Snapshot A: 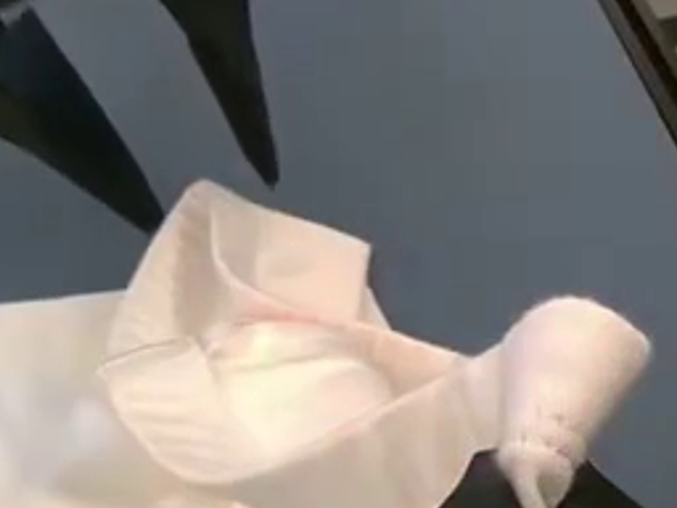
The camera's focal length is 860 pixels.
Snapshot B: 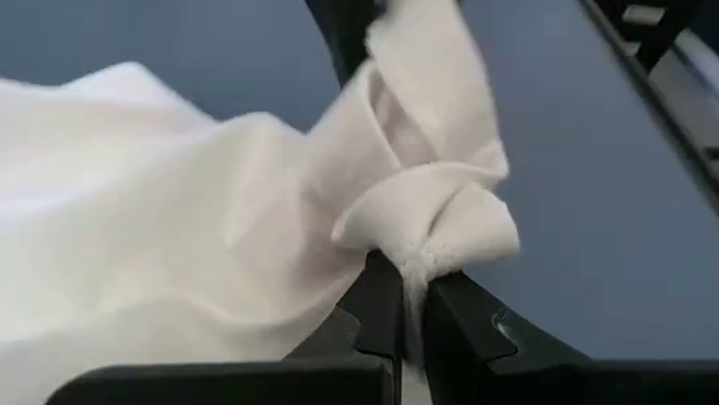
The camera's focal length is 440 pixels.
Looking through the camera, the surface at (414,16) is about 4.3 inches away.
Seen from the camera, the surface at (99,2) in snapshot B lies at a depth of 10.5 inches.
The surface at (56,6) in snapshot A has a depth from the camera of 15.3 inches.
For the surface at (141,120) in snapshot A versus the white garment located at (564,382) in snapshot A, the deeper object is the surface at (141,120) in snapshot A.
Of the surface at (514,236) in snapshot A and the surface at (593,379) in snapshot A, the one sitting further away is the surface at (514,236) in snapshot A.
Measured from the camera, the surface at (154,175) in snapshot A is 13.0 inches away.
